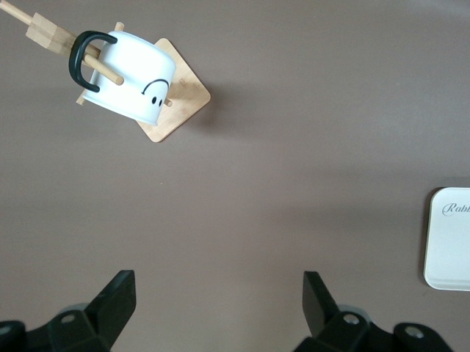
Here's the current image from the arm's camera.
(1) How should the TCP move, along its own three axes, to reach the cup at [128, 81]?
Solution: 10.8 centimetres left; 15.5 centimetres up; 15.5 centimetres forward
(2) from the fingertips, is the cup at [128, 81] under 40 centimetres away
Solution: Yep
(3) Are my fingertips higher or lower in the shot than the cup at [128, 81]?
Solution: Lower
